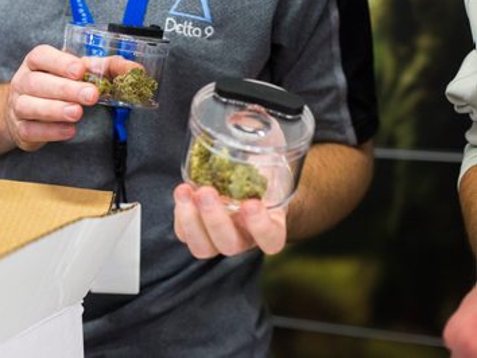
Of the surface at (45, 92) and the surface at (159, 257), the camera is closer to the surface at (45, 92).
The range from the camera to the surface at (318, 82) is 38.2 inches.
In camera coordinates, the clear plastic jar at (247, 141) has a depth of 28.3 inches.
